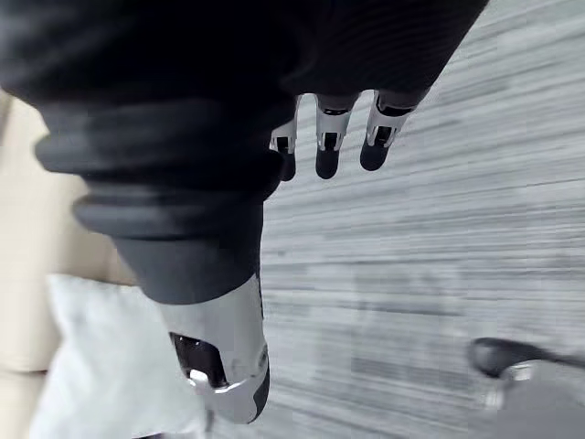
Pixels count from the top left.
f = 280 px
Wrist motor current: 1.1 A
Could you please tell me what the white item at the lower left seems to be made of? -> It seems to be made of a soft fabric, though it is blurry.
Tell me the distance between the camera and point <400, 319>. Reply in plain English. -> The distance from the camera to point <400, 319> is 53.9 centimetres.
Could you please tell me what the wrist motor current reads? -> It reads 1.1 A.
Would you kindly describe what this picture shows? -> A robotic hand with a black covering and silver-and-black fingers is seen close up above a grey streaked surface, with a blurry white item and beige shapes to the left and a dark rounded object at the lower right.
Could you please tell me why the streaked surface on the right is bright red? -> The streaked surface is actually grey, not bright red.
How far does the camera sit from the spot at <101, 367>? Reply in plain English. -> Measured from the camera, the spot at <101, 367> is 60.7 centimetres away.
